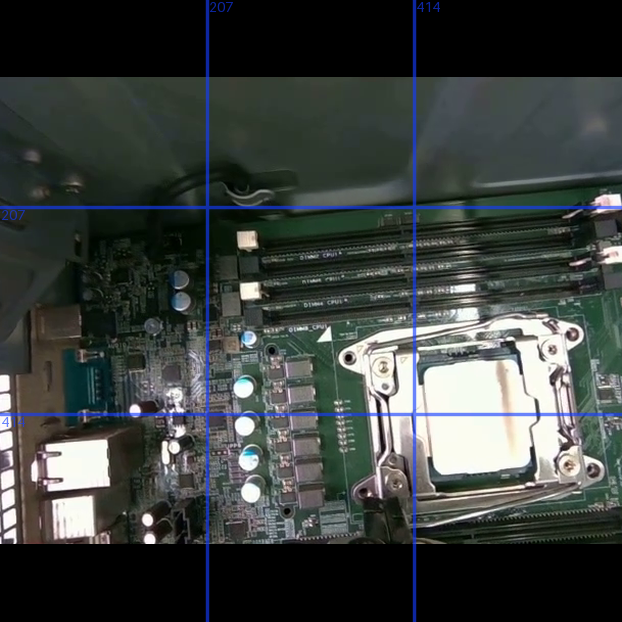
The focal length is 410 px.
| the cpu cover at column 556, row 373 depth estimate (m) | 0.16 |
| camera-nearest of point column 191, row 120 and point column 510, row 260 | point column 191, row 120 |
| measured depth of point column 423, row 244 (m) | 0.17 |
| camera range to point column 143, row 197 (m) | 0.15 |
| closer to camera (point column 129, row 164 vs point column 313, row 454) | point column 129, row 164 |
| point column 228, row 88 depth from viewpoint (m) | 0.10 |
